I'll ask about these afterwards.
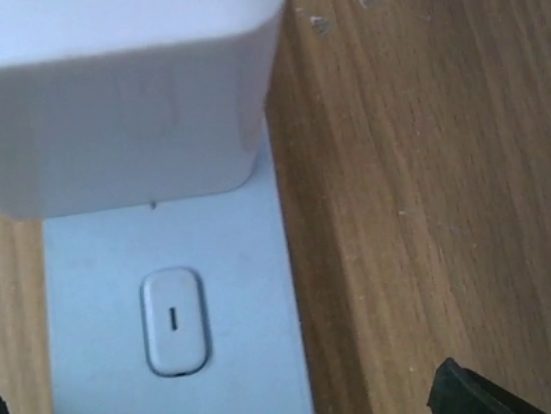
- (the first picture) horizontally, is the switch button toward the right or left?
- Left
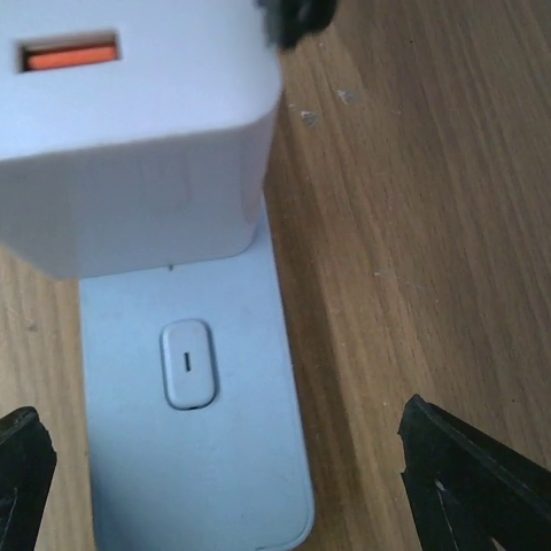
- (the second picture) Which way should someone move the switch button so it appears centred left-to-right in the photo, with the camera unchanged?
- Right
